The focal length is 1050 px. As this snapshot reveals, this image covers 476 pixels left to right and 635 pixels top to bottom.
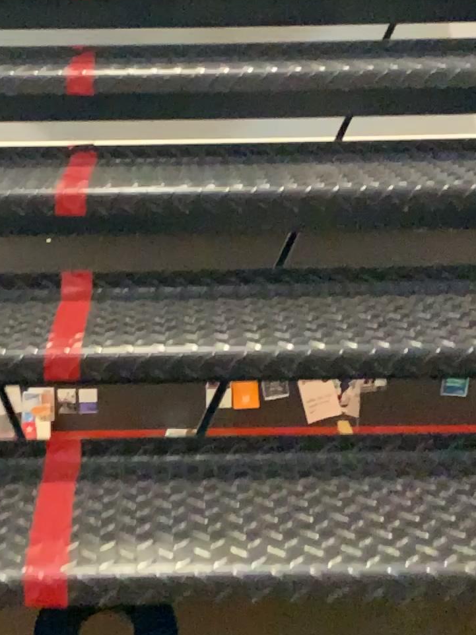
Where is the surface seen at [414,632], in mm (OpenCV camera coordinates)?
(205, 365, 1255)

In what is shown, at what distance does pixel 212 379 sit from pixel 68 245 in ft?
1.40

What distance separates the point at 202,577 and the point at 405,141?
106 centimetres

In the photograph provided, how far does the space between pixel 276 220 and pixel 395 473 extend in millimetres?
507

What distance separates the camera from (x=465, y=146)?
196cm

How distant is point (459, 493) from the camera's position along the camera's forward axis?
1.39 metres

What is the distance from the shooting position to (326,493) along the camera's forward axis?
139cm

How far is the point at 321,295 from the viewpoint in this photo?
5.46ft

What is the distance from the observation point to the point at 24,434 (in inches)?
55.2

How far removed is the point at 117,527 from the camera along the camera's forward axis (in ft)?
4.23

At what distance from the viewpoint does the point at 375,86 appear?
2105 mm

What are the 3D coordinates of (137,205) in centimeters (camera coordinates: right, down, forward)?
(-16, -18, 169)

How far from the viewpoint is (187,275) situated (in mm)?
1722

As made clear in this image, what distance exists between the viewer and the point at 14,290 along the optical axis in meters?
1.67

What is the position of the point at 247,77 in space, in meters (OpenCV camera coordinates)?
(0.02, -0.49, 2.12)
